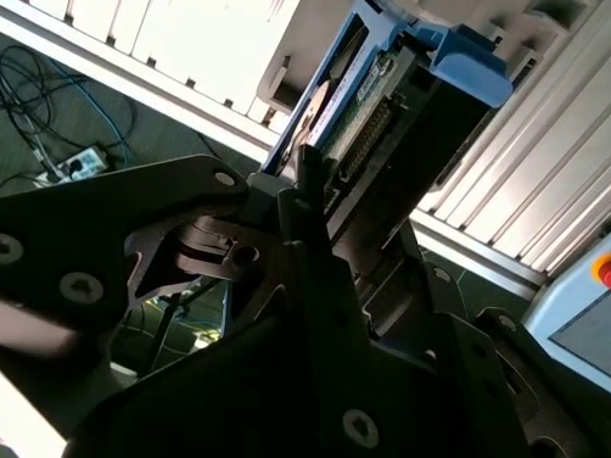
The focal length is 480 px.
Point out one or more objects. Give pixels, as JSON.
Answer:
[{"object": "disk", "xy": [380, 110]}]

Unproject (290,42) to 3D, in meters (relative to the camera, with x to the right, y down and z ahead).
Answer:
(-0.014, -0.167, 0.428)

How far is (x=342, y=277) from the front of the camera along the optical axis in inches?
3.85

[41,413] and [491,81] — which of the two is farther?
[491,81]

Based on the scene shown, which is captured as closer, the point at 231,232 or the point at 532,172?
the point at 231,232

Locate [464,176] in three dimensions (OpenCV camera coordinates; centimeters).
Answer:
(16.3, -5.4, 49.5)

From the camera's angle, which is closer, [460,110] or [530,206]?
[460,110]

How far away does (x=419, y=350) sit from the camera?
107 mm

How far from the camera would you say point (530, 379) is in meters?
0.110

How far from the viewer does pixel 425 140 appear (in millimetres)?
122

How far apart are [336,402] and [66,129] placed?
1.500m

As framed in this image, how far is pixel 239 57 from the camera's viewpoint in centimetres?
44.2

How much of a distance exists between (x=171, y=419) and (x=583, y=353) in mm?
626

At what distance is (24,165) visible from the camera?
55.73 inches

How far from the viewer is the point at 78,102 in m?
1.326

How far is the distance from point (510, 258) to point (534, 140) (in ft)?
0.458

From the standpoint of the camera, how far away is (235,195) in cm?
11.0

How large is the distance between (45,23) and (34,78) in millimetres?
1027
